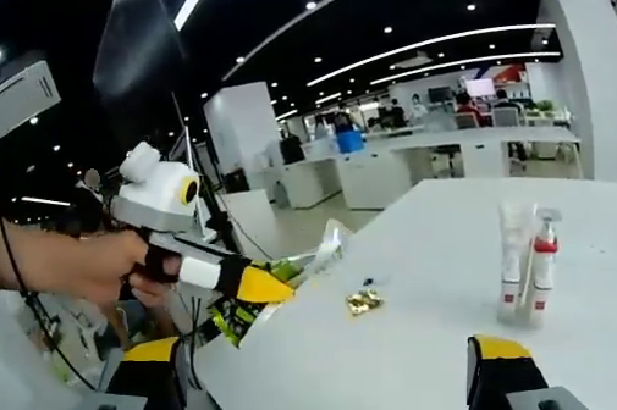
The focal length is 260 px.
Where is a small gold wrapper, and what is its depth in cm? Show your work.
Location: (365, 300)
Edge pixels: (350, 307), (378, 295)
Apparent size = √((378 − 350)² + (307 − 295)²) = 30 px
Physical size ≈ 5.9 cm
Distance = focal length × physical size ÷ apparent size = 260 × 5.9 ÷ 30 = 51.1 cm
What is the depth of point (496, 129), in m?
2.47
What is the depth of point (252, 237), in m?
2.07
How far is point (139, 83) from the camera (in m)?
0.41
